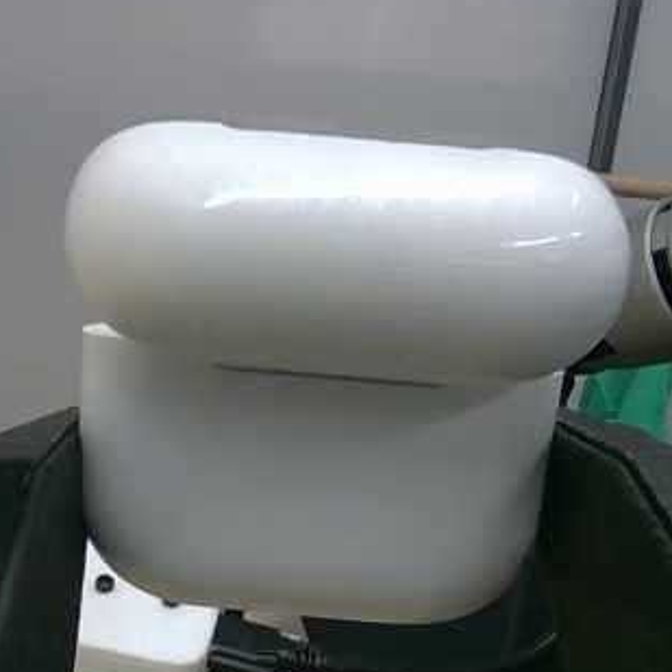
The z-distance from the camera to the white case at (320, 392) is 8.6 centimeters.
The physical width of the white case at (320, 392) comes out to 4.8 centimeters.
